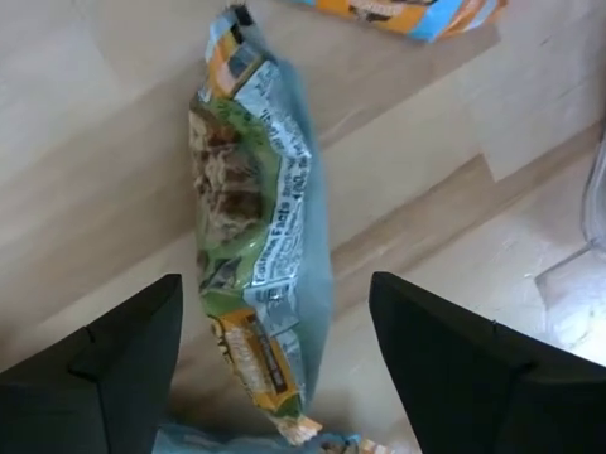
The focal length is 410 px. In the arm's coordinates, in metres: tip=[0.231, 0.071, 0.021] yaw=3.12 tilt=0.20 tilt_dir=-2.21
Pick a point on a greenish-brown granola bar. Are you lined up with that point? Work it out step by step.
Greenish-brown granola bar: pixel (258, 240)
Spot straight below the gripper: (280, 281)
Offset right in the picture ~ -0.007 m
Offset up in the picture ~ 0.013 m
Picture right, in the arm's axes = (cos(yaw), sin(yaw)) = (cos(3.12), sin(3.12)) = (-1.000, 0.022)
Picture up, in the arm's axes = (-sin(yaw), cos(yaw)) = (-0.022, -1.000)
Move = offset right * picture right + offset up * picture up = -0.007 * (-1.000, 0.022) + 0.013 * (-0.022, -1.000) = (0.007, -0.013) m
Goal = tip + move = (0.231, 0.071) + (0.007, -0.013) = (0.238, 0.058) m
Length of the move = sqrt(0.007**2 + (-0.013)**2) = 0.015 m
Lined up (within 0.02 m)? 0.015 < 0.02, so yes
